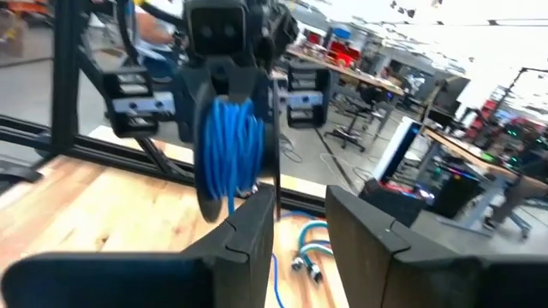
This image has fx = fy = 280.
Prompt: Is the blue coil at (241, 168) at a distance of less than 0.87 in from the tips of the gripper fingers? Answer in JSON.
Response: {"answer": false}

